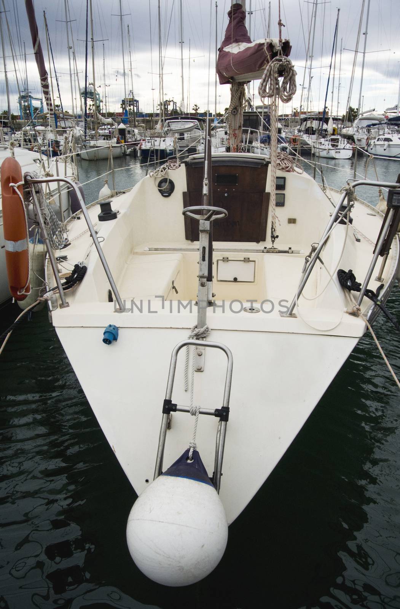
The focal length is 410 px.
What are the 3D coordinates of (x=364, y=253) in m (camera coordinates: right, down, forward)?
(1.50, -0.46, 3.71)

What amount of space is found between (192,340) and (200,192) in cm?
334

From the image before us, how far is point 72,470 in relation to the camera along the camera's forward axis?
9.82 feet

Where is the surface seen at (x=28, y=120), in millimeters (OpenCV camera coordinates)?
(-7427, -7979, 17641)

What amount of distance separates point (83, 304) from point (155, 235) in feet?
8.89

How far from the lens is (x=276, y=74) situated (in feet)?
11.1

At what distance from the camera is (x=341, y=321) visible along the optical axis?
235cm

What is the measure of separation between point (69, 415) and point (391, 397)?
9.86ft

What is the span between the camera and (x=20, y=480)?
115 inches

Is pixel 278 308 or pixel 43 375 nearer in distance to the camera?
pixel 278 308

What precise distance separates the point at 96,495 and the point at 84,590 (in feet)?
2.12

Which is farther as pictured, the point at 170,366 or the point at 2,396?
the point at 2,396

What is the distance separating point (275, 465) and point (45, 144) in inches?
324

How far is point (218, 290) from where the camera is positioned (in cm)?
457

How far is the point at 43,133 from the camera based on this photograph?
9.23 m

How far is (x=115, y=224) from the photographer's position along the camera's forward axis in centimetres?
419

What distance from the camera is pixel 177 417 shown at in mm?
2217

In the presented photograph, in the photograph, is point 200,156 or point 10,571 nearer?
point 10,571

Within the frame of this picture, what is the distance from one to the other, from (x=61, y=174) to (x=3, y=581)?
8619mm

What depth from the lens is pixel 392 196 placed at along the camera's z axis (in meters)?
2.18

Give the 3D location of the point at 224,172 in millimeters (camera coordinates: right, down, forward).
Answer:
(285, -1517, 4703)

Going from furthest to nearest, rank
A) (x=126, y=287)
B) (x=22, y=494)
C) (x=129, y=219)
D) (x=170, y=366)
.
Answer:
(x=129, y=219) → (x=126, y=287) → (x=22, y=494) → (x=170, y=366)

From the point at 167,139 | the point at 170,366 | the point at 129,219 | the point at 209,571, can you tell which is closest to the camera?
the point at 209,571
